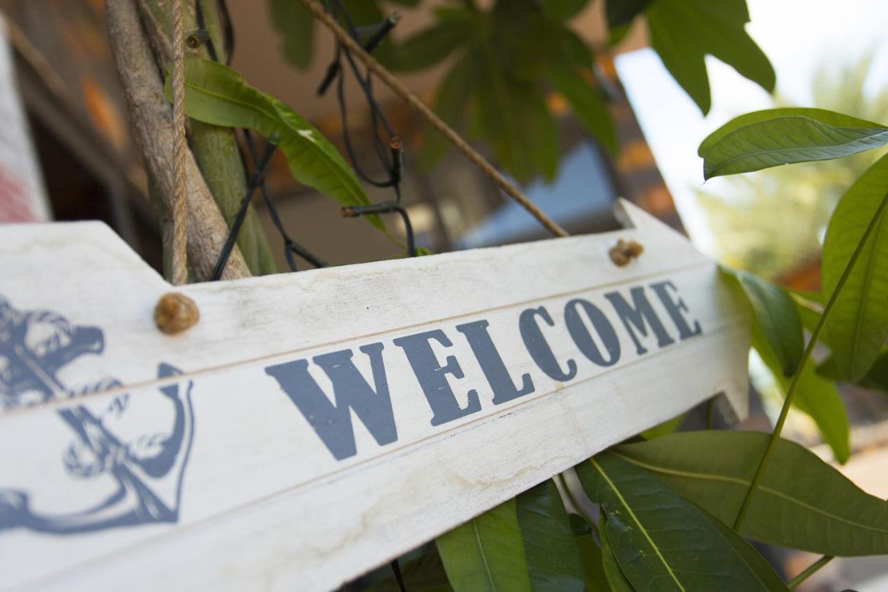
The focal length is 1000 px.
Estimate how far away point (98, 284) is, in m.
0.337
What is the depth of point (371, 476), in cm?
36.3
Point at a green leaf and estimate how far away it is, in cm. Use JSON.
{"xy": [271, 119], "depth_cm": 44.6}
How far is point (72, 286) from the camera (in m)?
0.333
